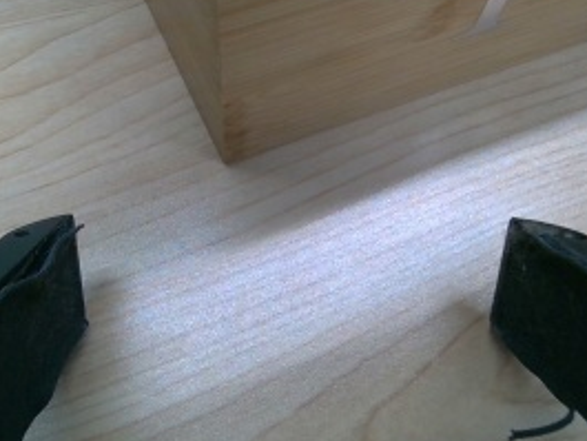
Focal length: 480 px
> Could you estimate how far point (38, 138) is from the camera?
11.3cm
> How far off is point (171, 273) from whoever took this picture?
10.1cm
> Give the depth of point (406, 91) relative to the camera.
12.3cm
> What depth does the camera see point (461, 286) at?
10.7cm
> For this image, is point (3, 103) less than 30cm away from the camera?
Yes
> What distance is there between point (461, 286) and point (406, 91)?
4.9cm
